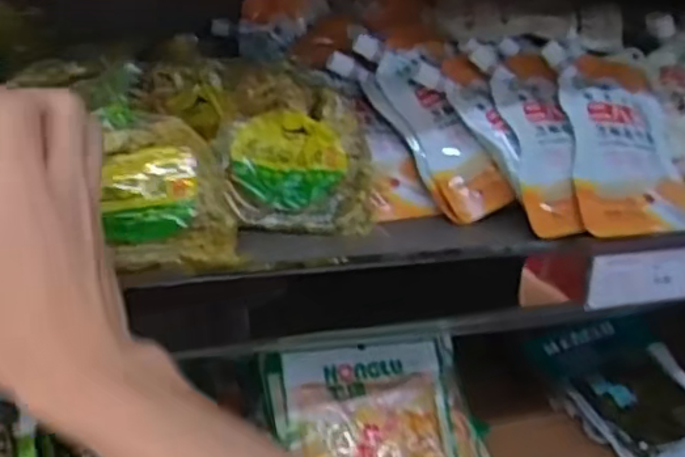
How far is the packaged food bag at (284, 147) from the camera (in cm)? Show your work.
Edge pixels: (288, 65), (288, 231)
Physical span ≈ 12.5 cm
Span in the image = 231 − 65 = 166 px
Focal length ≈ 740 px
Depth = focal length × physical span / span in the image = 740 × 12.5 / 166 = 55.7 cm
